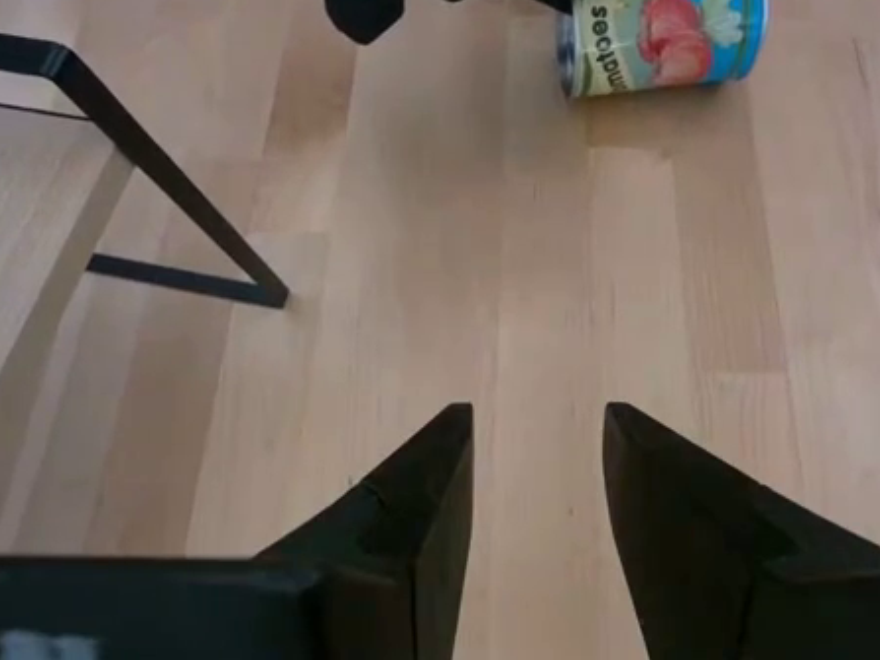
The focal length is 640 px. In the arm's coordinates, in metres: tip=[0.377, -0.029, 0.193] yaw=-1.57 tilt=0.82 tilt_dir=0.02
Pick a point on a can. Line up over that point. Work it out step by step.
Can: pixel (664, 32)
Going straight down, the gripper lands at: (514, 557)
Error right in the image ≈ 0.082 m
Error up in the image ≈ 0.240 m
Image right, in the arm's axes = (cos(yaw), sin(yaw)) = (cos(-1.57), sin(-1.57)) = (0.001, -1.000)
Image up, in the arm's axes = (-sin(yaw), cos(yaw)) = (1.000, 0.001)
Move = error right × image right + error up × image up = 0.082 × (0.001, -1.000) + 0.240 × (1.000, 0.001) = (0.240, -0.082) m
New position = tip + move = (0.377, -0.029) + (0.240, -0.082) = (0.617, -0.111) m
Distance to move = √(0.240² + (-0.082)²) = 0.254 m
Already lined up (within 0.02 m)? 0.254 ≥ 0.02, so no
